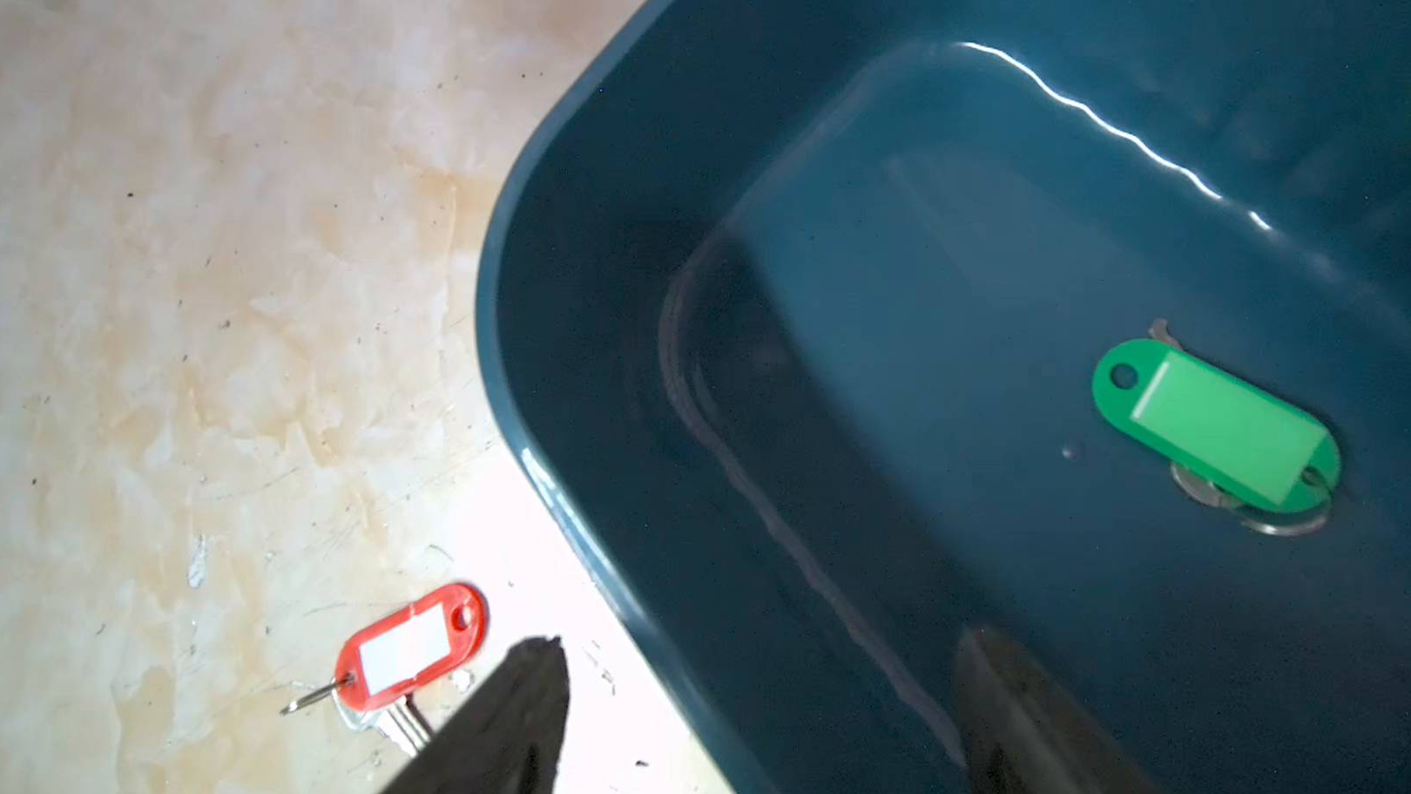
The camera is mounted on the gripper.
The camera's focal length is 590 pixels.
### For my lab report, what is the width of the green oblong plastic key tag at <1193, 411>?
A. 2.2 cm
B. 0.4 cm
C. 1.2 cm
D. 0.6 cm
A

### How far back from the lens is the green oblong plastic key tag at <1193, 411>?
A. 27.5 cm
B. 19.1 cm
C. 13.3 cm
C

